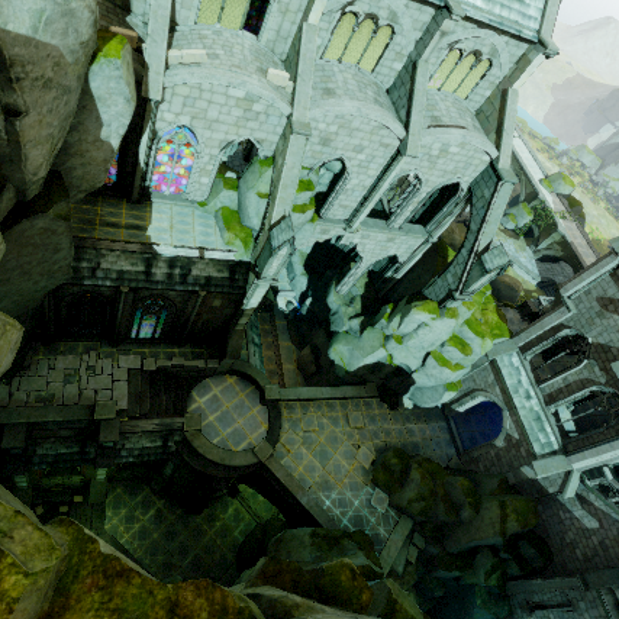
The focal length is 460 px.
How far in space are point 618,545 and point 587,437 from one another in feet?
16.9

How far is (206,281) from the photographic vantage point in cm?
2259

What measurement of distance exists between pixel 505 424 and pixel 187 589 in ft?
79.4

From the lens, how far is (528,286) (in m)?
55.4

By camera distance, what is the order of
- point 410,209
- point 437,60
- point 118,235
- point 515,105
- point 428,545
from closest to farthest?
point 118,235
point 437,60
point 515,105
point 410,209
point 428,545

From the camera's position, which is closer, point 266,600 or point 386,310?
point 266,600

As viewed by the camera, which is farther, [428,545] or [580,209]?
[580,209]

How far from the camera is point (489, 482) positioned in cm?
2871

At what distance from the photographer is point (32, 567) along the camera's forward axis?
27.3ft

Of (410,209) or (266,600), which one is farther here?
(410,209)

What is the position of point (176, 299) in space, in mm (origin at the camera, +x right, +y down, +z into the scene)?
(-6658, -628, 23147)

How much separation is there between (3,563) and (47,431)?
657 inches

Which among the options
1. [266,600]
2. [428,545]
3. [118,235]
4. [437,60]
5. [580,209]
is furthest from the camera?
[580,209]

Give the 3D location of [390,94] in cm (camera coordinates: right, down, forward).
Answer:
(415, -1103, 2261)

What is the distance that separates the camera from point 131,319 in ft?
78.8

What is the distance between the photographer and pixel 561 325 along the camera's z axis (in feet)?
87.2

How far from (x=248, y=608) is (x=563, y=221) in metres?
57.7

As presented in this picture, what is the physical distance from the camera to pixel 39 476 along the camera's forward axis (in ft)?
89.3

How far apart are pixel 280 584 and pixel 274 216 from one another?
43.8 feet

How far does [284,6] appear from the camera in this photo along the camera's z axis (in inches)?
710

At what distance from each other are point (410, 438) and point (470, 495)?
515cm

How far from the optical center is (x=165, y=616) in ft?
30.3

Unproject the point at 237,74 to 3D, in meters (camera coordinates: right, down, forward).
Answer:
(-2.85, -9.26, 17.19)
